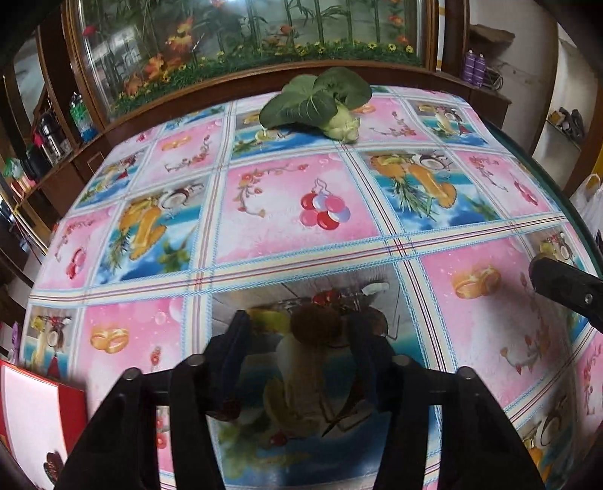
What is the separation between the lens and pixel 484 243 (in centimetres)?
15.0

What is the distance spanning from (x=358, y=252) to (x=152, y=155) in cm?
34.6

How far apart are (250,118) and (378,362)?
0.350m

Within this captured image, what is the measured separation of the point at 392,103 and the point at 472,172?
0.185m

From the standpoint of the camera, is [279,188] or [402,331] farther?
[279,188]

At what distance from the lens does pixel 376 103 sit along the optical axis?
301mm

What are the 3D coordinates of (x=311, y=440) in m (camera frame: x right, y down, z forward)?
(0.006, 0.096, 0.092)

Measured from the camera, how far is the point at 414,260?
0.487ft

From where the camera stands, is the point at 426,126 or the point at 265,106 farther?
the point at 426,126

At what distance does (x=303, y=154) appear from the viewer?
239mm

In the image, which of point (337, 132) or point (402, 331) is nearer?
point (402, 331)

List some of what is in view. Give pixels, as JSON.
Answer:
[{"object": "red-rimmed white tray", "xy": [36, 411]}]

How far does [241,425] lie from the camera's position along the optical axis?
99mm

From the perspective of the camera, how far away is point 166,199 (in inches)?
8.61

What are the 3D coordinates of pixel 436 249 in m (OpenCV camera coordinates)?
(0.103, -0.004, 0.152)

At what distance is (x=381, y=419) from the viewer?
0.095m

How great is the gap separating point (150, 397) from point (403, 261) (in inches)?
6.37

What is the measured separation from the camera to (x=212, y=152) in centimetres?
26.8
